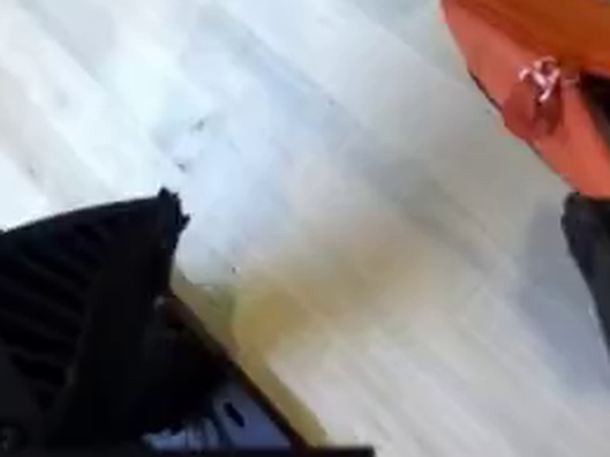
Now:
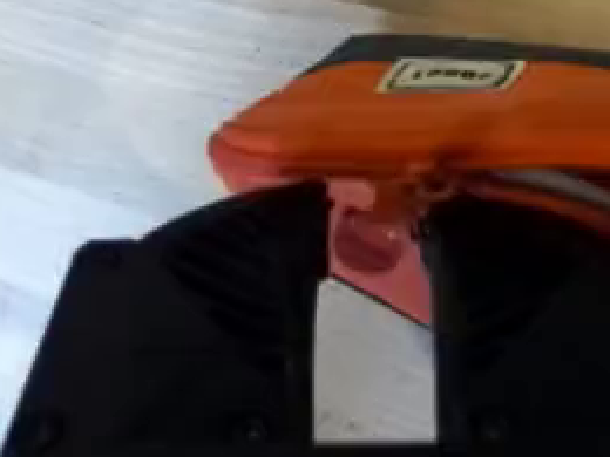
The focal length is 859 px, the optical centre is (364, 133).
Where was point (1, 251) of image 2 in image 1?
[256, 6]
